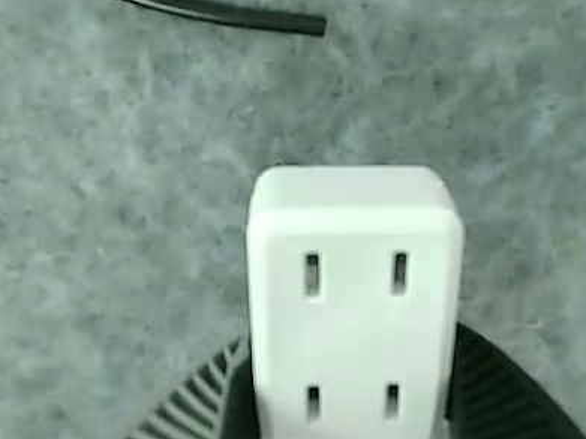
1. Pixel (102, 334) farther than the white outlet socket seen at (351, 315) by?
approx. 44 mm
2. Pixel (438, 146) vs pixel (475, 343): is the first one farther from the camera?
yes
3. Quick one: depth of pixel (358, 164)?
approx. 137 mm
